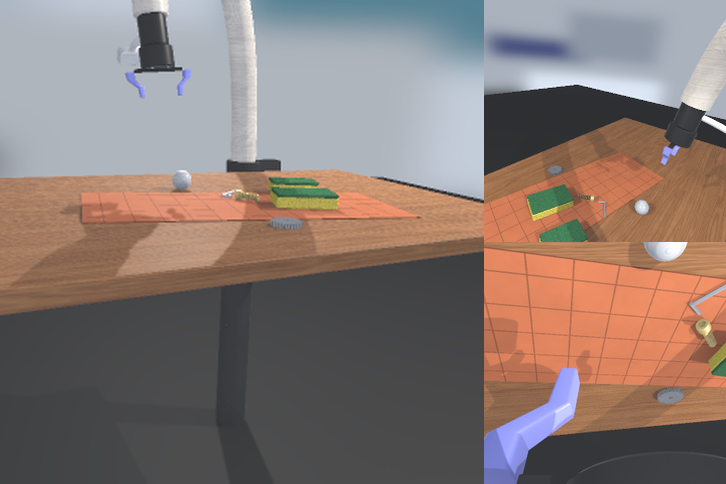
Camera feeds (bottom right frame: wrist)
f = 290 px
The segment joining the hex key @ (710,295) and the ball @ (665,242) has a length of 11.7 cm.
The camera's distance to the gear @ (670,396) is greater than its distance to the hex key @ (710,295) by 19.9 cm.
The depth of the bolt @ (705,330) is 36.0 cm.
The distance between the lens and pixel (649,362) is 44.6 cm.
The 3D distance between the gear @ (670,396) and pixel (506,382) comes to 27.7 cm.
